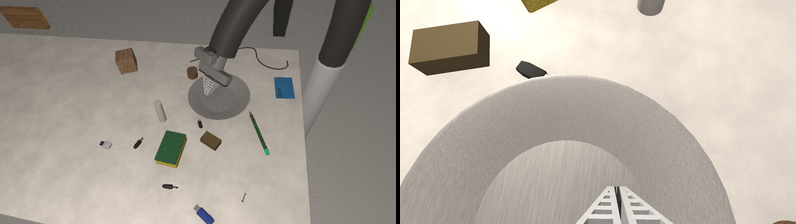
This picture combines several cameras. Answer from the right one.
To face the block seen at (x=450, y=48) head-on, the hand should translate 0.115 meters left and 0.088 meters up.
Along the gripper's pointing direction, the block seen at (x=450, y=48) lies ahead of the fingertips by 0.044 meters.
